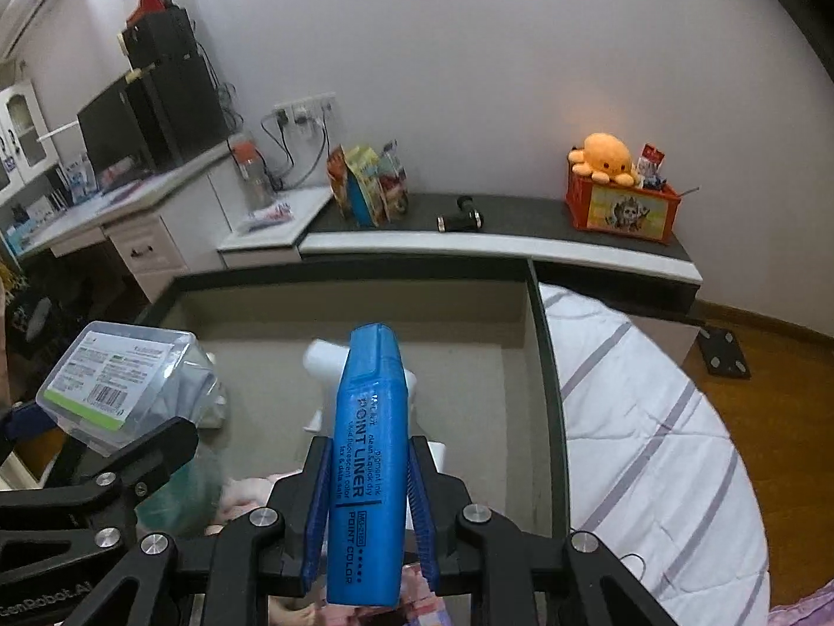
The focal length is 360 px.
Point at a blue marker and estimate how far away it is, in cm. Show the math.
Position in the image: (371, 420)
Edge pixels: (333, 462), (407, 466)
Apparent size = sqrt((407 - 333)^2 + (466 - 462)^2) = 74 px
Actual size: about 2.3 cm
Depth = focal length * actual size / apparent size = 360 * 2.3 / 74 = 11.2 cm
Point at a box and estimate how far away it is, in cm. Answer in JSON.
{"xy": [636, 213], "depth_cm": 74.7}
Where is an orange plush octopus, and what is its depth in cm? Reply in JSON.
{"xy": [603, 159], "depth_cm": 69.6}
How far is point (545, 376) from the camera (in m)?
0.160
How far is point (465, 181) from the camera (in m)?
1.077
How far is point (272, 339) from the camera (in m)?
0.278
